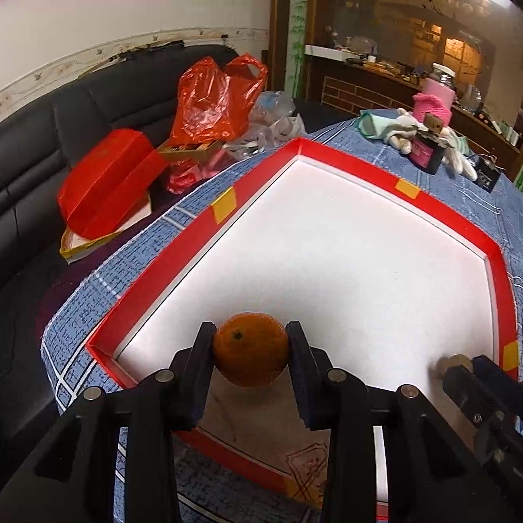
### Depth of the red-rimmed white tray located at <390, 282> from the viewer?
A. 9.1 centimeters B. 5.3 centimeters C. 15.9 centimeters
C.

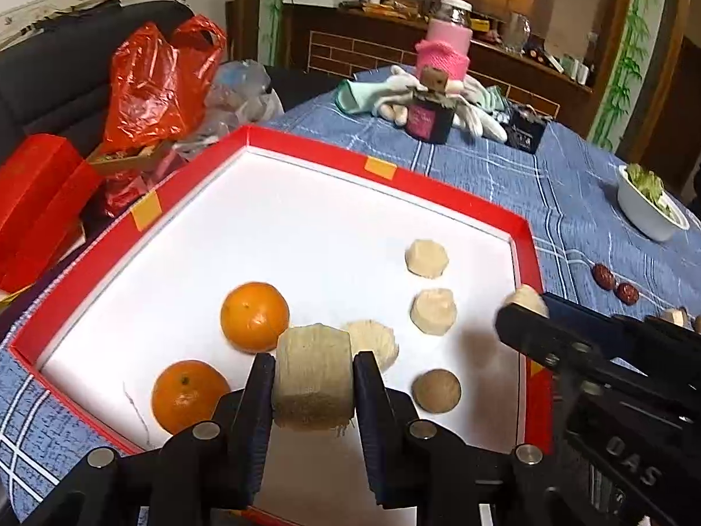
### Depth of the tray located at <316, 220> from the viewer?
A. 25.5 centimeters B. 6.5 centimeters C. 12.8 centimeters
A.

